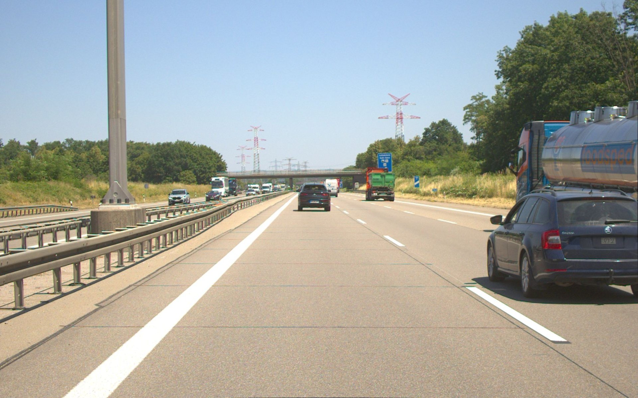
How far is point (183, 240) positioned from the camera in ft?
96.6

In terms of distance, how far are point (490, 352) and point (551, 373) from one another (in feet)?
3.92

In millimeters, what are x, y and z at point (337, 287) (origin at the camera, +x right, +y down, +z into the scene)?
(304, 1370, 16872)

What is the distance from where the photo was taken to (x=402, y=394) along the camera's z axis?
8.25m

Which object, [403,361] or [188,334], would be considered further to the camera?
[188,334]

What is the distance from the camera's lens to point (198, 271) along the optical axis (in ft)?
65.0

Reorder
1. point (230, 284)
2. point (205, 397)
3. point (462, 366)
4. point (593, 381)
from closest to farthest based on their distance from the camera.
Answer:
point (205, 397) → point (593, 381) → point (462, 366) → point (230, 284)

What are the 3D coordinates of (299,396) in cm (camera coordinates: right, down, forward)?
(-12, 143, 812)

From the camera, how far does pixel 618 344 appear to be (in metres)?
11.1

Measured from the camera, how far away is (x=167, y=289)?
653 inches

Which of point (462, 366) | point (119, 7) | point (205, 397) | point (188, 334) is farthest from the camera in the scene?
point (119, 7)

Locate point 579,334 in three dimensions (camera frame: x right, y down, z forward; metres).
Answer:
(2.72, 1.44, 11.80)

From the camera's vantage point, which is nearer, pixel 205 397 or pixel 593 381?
pixel 205 397

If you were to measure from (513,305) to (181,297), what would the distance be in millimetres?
4387

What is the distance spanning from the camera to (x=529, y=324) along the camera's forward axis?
495 inches

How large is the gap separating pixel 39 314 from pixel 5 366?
381cm

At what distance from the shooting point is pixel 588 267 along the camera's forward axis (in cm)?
1320

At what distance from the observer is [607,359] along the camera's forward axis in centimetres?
1015

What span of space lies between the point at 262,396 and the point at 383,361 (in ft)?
6.58

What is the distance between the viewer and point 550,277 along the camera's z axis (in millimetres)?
14482

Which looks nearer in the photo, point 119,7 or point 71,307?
point 71,307

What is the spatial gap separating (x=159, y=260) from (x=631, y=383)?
1509 centimetres

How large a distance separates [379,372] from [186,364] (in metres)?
1.66
